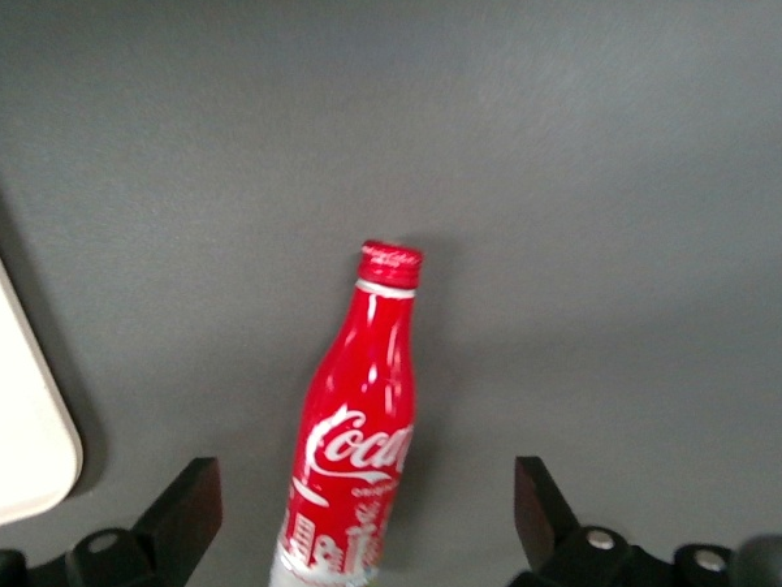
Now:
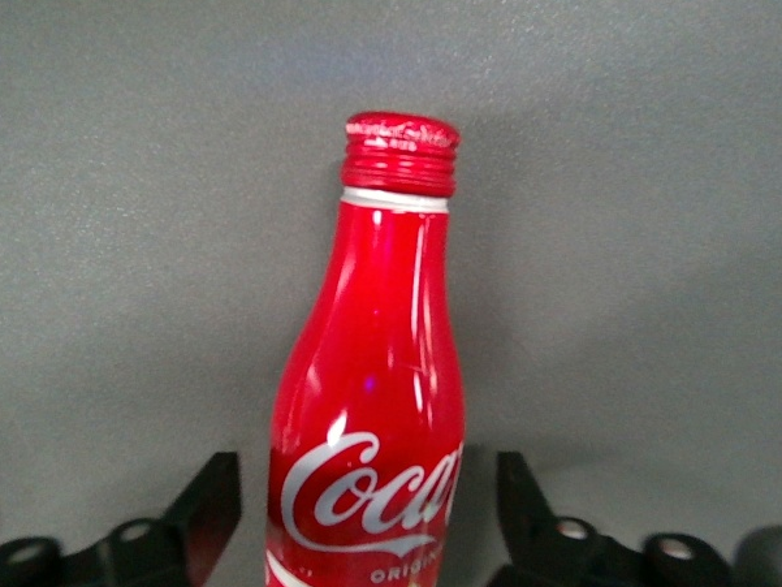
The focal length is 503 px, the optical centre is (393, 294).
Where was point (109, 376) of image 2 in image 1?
[199, 368]
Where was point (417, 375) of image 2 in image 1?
[388, 385]
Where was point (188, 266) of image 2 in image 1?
[257, 305]
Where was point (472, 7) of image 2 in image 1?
[440, 175]
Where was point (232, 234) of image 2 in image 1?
[286, 290]
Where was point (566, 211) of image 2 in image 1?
[486, 294]
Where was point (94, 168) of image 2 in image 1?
[208, 243]
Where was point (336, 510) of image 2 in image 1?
[337, 452]
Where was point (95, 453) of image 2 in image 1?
[183, 415]
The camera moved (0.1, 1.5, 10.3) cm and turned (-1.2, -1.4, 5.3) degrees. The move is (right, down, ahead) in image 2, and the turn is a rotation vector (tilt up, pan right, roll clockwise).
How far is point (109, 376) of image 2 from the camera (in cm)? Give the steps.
In image 1: (199, 368)
Lens distortion: small
With the camera's turn undone = (199, 368) rotated by (1.2, 1.4, -5.3) degrees = (221, 373)
Disparity in x = 221 − 109 = 112 px
Pixels from centre = 221 − 393 = -172 px
Depth = (focal length × move right − pixels from centre × move ahead) ÷ disparity = (503 × 0.1 − (-172) × 10.3) ÷ 112 = (50.3 − (-1771.6)) ÷ 112 = 1821.9 ÷ 112 = 16.3 cm
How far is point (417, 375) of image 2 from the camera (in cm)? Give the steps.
In image 1: (388, 385)
Lens distortion: small
With the camera's turn undone = (388, 385) rotated by (1.2, 1.4, -5.3) degrees = (408, 374)
Disparity in x = 408 − 417 = -9 px, too small to triangulate
Depth by eye ≈ 11.2 cm
